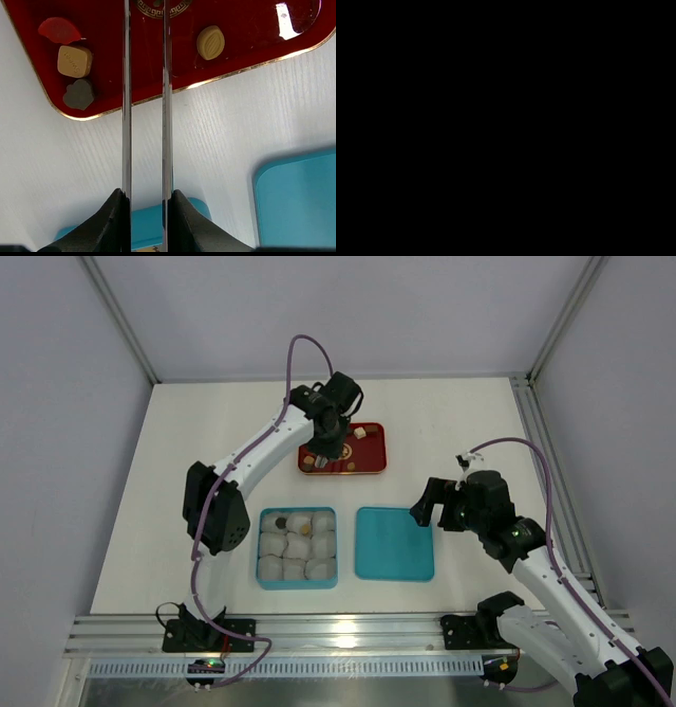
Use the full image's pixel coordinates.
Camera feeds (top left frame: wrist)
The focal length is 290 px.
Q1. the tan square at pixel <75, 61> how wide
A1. Roughly 3 cm.

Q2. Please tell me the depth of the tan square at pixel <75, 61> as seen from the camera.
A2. That's 24 cm.

